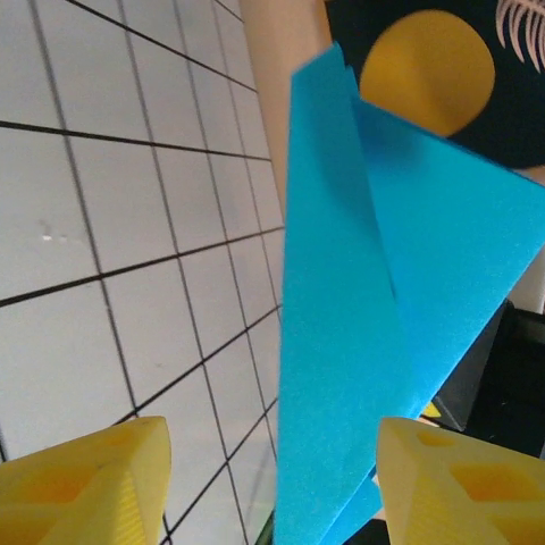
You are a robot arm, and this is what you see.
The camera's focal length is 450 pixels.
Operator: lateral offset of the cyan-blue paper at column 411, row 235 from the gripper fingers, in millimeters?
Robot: 39 mm right.
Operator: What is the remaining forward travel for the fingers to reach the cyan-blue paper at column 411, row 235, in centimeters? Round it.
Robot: 5 cm.
